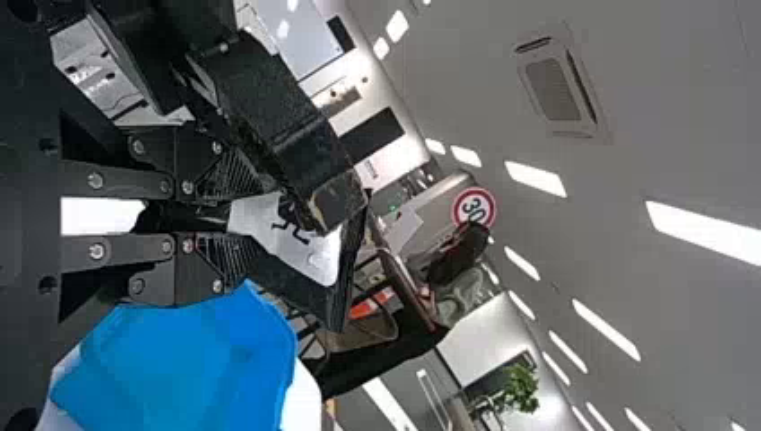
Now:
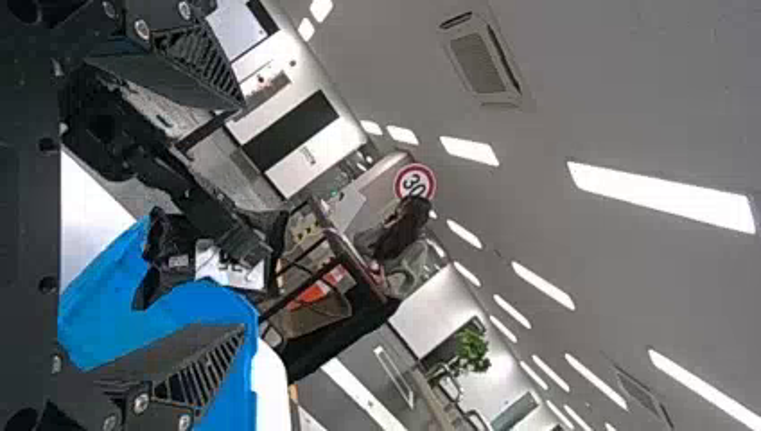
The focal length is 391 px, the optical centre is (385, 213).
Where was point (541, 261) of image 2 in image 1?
[605, 303]
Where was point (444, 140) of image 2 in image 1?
[509, 166]
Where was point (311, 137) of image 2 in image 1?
[376, 151]
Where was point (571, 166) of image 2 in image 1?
[650, 205]
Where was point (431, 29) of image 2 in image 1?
[506, 53]
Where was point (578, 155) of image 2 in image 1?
[656, 194]
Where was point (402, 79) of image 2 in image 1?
[471, 101]
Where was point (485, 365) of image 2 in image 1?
[533, 405]
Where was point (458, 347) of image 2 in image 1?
[505, 381]
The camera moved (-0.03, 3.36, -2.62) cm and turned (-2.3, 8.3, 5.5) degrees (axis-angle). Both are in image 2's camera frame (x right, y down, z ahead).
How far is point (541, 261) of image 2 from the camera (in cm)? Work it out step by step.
Same point in image 1: (605, 303)
Lens distortion: small
With the camera's turn undone = (605, 303) rotated by (2.3, -8.3, -5.5) degrees = (541, 264)
Disparity in y = 264 - 261 = 3 px, too small to triangulate
Depth by eye ≈ 460.1 cm
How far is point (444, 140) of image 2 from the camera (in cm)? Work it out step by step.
Same point in image 1: (509, 166)
Lens distortion: small
With the camera's turn undone = (509, 166) rotated by (2.3, -8.3, -5.5) degrees = (444, 143)
Disparity in y = 143 - 140 = 3 px, too small to triangulate
Depth by eye ≈ 473.0 cm
